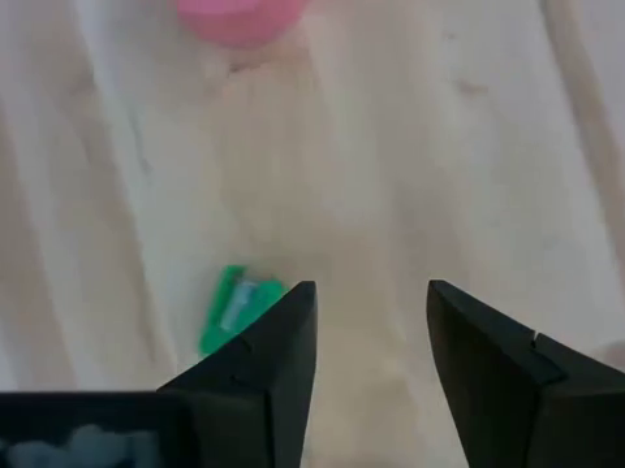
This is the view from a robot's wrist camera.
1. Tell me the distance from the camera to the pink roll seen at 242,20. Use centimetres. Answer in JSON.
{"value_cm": 16}
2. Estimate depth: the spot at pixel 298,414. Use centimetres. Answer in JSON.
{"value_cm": 8}
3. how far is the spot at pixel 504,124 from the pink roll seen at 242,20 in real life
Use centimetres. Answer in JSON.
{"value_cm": 10}
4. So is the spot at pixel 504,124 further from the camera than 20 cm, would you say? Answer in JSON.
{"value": false}
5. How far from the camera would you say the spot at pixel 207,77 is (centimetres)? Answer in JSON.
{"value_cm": 18}
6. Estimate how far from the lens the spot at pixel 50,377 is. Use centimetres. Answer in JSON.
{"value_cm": 19}
